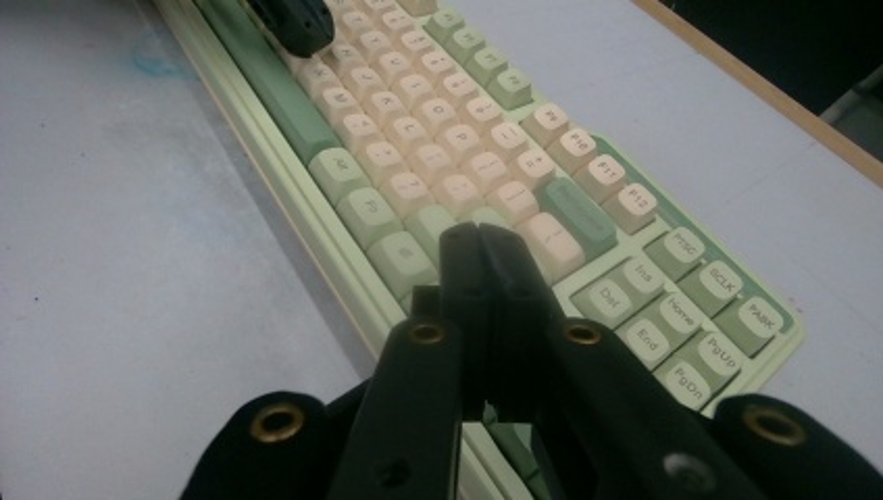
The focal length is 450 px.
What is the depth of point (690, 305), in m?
0.17
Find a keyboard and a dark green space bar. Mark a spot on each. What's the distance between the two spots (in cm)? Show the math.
Keyboard: at (407, 138), depth ~ 19.4 cm
Dark green space bar: at (303, 123), depth ~ 18.7 cm
Gap in the image plane ~ 4.3 cm
Depth gap = 19.4 - 18.7 = 0.7 cm
Total distance = sqrt(gap in the image plane**2 + depth gap**2) = sqrt(4.3**2 + 0.7**2) = 4.4 cm
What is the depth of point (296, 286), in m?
0.17
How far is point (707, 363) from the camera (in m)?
0.16
